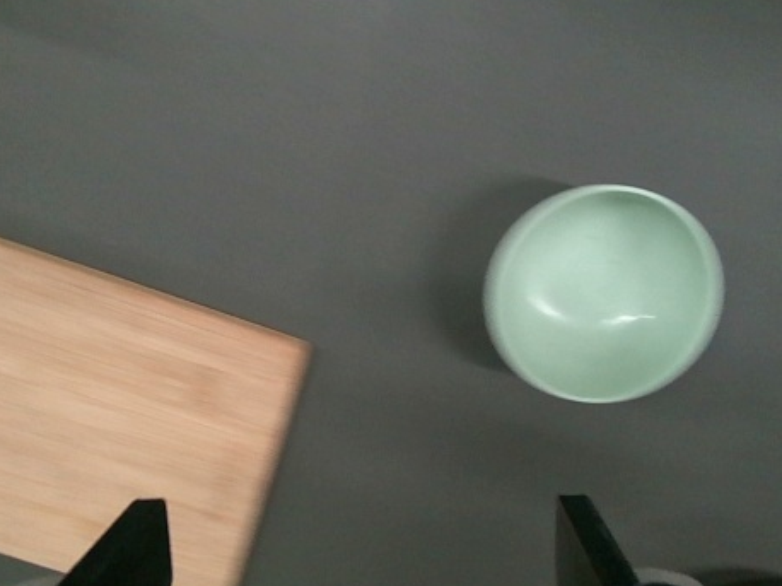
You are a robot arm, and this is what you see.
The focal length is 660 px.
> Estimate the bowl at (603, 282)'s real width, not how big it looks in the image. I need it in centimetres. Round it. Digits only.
14
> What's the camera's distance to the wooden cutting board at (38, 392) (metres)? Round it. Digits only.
0.47
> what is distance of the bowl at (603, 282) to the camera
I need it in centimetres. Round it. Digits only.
44
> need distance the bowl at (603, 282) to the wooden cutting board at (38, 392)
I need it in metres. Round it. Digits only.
0.40
